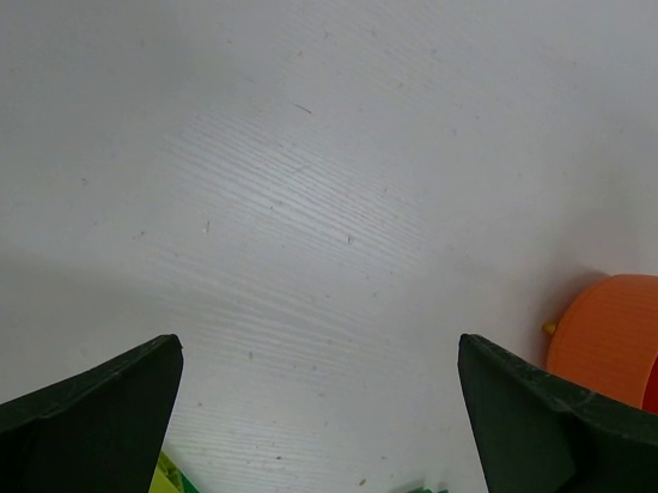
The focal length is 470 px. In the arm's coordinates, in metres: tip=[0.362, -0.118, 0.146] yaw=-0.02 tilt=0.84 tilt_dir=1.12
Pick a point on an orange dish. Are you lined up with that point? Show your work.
Orange dish: pixel (625, 341)
Going straight down, the gripper lands at: (226, 292)
Offset right in the image ≈ 0.258 m
Offset up in the image ≈ -0.043 m
Image right, in the arm's axes = (cos(yaw), sin(yaw)) = (cos(-0.02), sin(-0.02)) = (1.000, -0.020)
Image up, in the arm's axes = (-sin(yaw), cos(yaw)) = (0.020, 1.000)
Move = offset right * image right + offset up * image up = 0.258 * (1.000, -0.020) + (-0.043) * (0.020, 1.000) = (0.257, -0.048) m
New position = tip + move = (0.362, -0.118) + (0.257, -0.048) = (0.619, -0.166) m
Length of the move = sqrt(0.257^2 + (-0.048)^2) = 0.261 m
Lined up (within 0.02 m)? 0.261 >= 0.02, so no
